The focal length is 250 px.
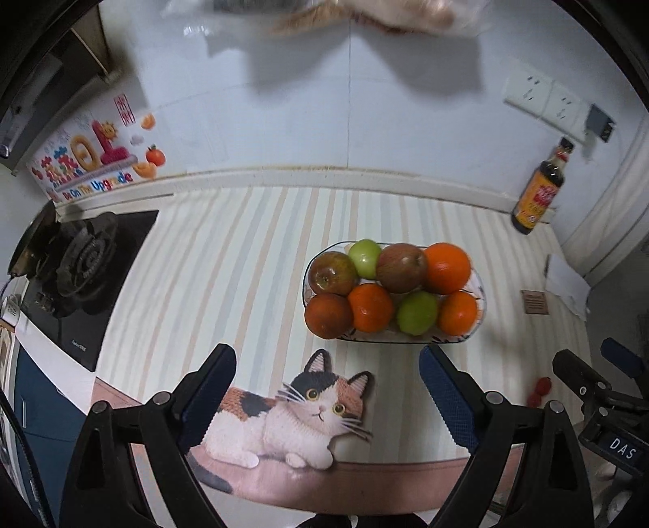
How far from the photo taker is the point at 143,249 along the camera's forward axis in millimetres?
429

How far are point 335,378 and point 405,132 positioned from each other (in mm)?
408

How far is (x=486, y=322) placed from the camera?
332 millimetres

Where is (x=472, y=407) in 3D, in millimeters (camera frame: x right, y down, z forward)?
(49, 44, 65)

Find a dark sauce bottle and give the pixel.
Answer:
(537, 195)

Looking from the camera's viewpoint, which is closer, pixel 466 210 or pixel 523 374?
pixel 523 374

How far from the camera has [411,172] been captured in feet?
1.449

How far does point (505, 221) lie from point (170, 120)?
743 millimetres

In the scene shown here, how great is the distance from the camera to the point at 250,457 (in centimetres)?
24.9

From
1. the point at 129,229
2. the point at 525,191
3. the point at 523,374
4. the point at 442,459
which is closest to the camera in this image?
the point at 442,459

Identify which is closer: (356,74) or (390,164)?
(356,74)

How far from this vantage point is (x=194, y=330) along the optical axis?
0.341 meters

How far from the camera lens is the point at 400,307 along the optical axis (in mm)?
304

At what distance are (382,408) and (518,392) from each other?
0.227m

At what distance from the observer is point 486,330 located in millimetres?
326

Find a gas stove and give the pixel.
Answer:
(77, 264)

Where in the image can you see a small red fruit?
[542,385]

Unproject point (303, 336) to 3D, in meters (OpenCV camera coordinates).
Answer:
(-0.032, 0.082, 0.336)

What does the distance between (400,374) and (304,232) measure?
278mm

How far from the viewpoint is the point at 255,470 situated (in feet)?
0.786

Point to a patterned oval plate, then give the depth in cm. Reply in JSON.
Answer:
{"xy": [480, 291], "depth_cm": 33.1}
